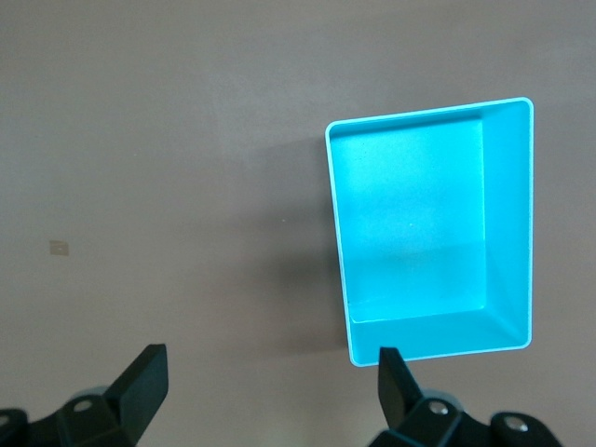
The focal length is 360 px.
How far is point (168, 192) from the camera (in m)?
0.536
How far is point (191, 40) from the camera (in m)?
0.492
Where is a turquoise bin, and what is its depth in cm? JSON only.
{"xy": [511, 214], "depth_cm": 46.8}
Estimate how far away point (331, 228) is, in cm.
54.4
